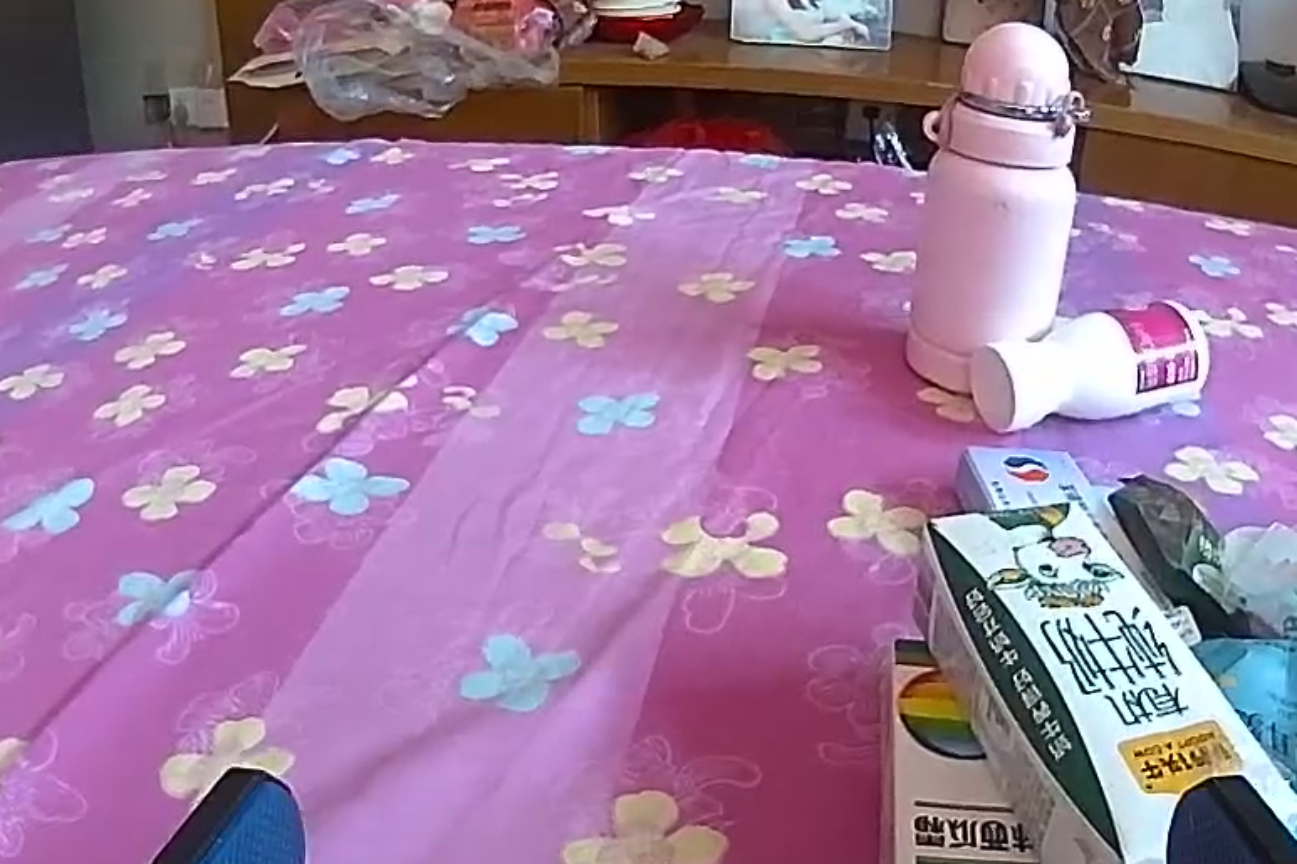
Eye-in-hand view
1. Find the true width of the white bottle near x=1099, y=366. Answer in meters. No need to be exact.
Around 0.05 metres.
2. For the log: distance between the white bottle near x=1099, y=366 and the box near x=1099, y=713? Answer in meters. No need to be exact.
Around 0.25 metres.
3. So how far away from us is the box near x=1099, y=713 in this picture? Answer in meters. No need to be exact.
Around 0.21 metres.
